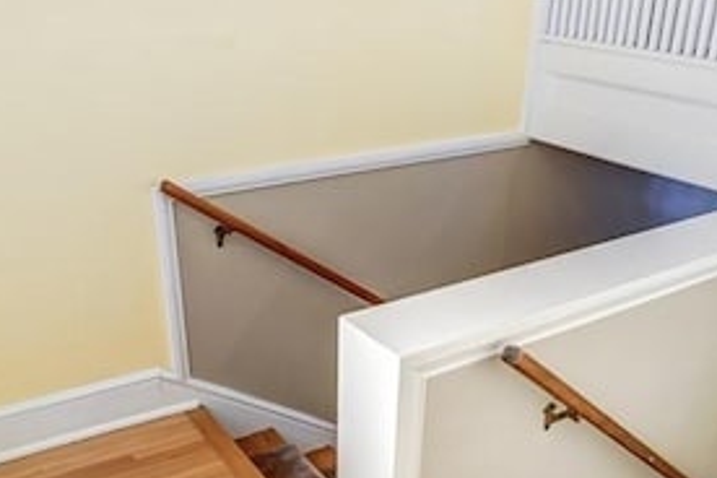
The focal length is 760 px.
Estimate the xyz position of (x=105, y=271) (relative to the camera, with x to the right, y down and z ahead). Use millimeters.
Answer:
(-774, 111, 2317)

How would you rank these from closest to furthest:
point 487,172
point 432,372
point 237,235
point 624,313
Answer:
point 432,372, point 624,313, point 237,235, point 487,172

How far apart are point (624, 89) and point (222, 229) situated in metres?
1.49

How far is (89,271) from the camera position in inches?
90.3

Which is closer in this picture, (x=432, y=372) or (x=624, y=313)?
(x=432, y=372)

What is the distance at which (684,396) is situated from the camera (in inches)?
83.7

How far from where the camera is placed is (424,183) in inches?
116

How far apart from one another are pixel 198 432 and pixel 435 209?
126 centimetres

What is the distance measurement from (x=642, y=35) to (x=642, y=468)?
145cm

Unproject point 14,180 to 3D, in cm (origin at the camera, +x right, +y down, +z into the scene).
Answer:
(-94, -15, 210)

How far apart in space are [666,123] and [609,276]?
113cm

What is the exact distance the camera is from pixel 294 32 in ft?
7.95

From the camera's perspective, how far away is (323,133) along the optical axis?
2603 mm

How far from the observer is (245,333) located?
265 centimetres

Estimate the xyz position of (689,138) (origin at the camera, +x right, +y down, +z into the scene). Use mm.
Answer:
(1102, -315, 2592)

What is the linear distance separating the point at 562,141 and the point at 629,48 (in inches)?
17.1

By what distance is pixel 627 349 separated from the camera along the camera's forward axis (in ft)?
6.08

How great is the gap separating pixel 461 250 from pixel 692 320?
1.32 meters

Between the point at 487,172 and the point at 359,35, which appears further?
the point at 487,172

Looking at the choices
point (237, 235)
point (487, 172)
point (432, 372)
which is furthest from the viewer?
point (487, 172)

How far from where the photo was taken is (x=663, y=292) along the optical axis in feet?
6.05

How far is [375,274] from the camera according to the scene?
9.77 ft

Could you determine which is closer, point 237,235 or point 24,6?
point 24,6
